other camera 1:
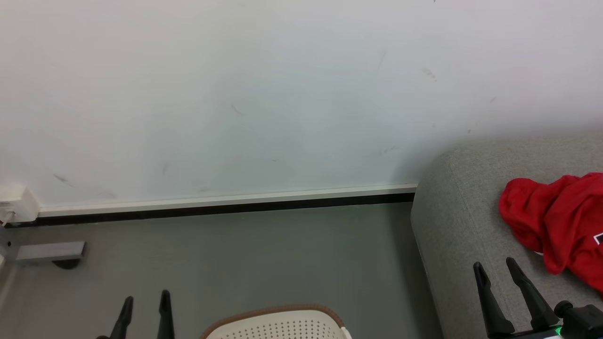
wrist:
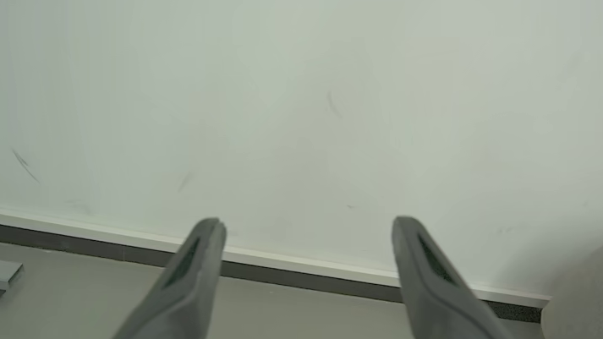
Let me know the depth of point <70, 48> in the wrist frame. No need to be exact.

23 in, roughly.

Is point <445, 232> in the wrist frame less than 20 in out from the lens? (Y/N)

N

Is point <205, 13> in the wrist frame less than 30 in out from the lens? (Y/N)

Y

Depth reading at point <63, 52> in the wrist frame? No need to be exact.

Maybe 23 in.

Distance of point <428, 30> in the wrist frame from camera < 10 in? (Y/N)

N

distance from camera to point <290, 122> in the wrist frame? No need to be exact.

Point <290, 122> in the wrist frame sits about 25 in away.

